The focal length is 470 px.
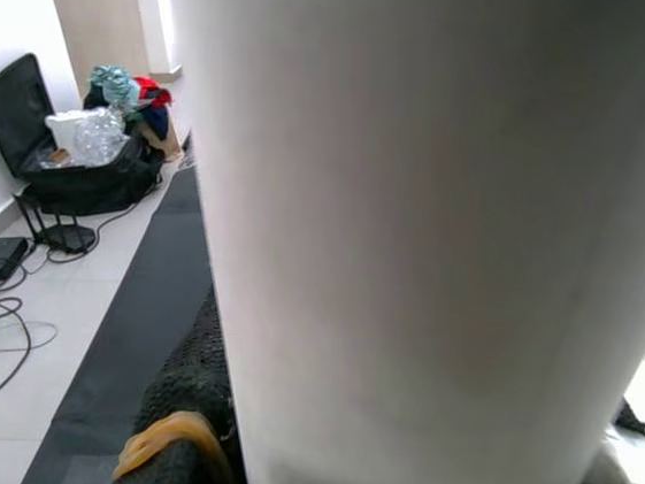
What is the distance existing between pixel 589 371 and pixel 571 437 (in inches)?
0.46

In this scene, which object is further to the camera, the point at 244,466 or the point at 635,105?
the point at 244,466

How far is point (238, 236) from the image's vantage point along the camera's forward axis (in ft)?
0.202

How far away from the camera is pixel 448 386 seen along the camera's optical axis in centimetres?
6.1

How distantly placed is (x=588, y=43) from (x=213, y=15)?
0.039 metres

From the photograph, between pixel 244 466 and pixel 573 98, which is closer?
pixel 573 98

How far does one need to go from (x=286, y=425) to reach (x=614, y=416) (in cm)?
4.8

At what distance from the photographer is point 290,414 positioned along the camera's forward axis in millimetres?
66

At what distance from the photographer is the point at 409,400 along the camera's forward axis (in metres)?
0.062

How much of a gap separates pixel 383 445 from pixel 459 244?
1.25 inches

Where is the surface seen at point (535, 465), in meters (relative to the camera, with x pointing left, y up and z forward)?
(-0.031, -0.032, 0.067)

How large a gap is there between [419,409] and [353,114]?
40mm

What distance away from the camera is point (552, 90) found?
44 mm

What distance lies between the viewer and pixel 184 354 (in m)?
0.073

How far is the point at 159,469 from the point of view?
68 mm

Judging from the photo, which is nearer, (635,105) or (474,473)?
(635,105)

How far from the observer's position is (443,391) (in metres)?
0.061

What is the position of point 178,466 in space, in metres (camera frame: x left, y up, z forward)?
(0.021, -0.033, 0.068)

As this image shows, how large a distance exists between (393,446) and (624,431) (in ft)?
0.113

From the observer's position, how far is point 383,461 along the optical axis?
0.066 metres

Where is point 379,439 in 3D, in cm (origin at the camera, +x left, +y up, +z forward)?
(-0.8, -2.8, 6.5)
